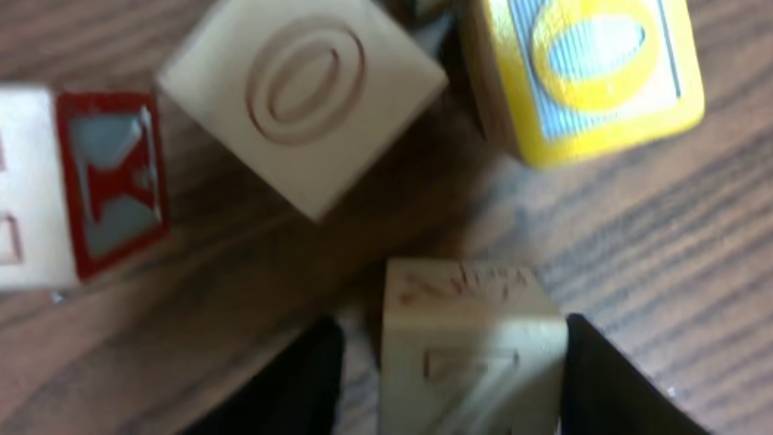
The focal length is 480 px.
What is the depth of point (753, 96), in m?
0.104
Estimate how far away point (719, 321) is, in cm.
11.3
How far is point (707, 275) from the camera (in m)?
0.110
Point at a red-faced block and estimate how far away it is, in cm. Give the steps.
Location: (66, 156)
Opposite edges: (69, 93), (69, 284)
Span in pixels = 284 − 93 = 191 px
Physical span ≈ 2.8 cm
Depth = focal length × physical span / span in pixels = 480 × 2.8 / 191 = 7.0 cm
